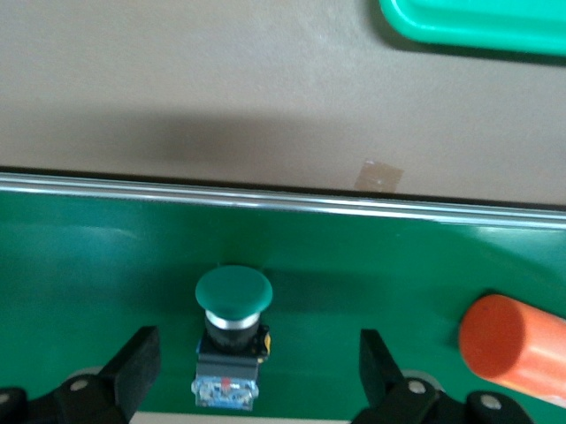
Q: What forward distance along the gripper's pointing direction separates the fingertips from the green tray @ <104, 260>, in centimetres? Just the number.
A: 2.3
Q: Which way and how far, horizontally and vertically, to line the fingers up with the green tray @ <104, 260>, in centimetres?
A: 8.6 to the left; 3.2 up
Q: How far does the green cap @ <234, 291> sit to either side of the jaws, in centimetres?
A: 1.4 to the left
Q: how far do I still have to push forward to be even with the green cap @ <234, 291>
Give it in centimetres. Just the number.
A: 0.9
